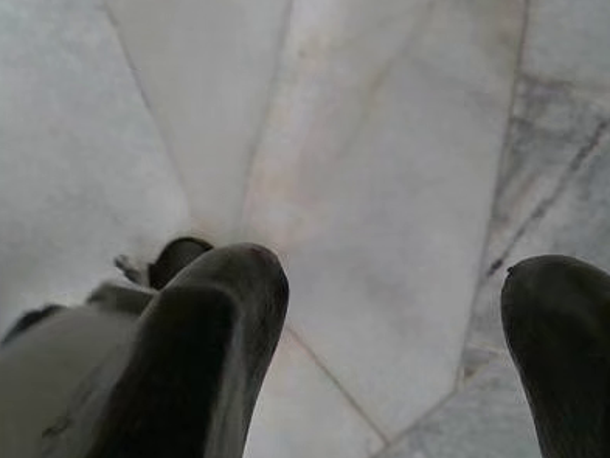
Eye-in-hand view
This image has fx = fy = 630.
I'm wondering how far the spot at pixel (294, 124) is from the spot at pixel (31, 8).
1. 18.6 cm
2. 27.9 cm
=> 2. 27.9 cm
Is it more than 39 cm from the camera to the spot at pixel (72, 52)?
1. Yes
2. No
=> 1. Yes
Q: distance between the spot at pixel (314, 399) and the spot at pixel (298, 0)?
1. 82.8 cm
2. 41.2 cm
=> 2. 41.2 cm
